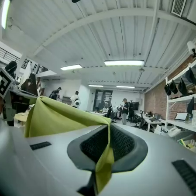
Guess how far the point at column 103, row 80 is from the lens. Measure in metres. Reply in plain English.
It's about 4.62 meters away.

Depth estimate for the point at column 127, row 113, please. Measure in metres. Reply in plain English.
3.08 meters or so.

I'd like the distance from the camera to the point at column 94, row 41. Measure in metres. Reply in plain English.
About 1.49 meters from the camera.

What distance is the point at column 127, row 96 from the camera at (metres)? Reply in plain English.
Roughly 4.55 meters from the viewpoint.

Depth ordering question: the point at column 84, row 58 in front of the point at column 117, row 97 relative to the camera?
Yep

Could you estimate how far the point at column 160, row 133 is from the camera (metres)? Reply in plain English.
The point at column 160, row 133 sits about 1.19 meters away.

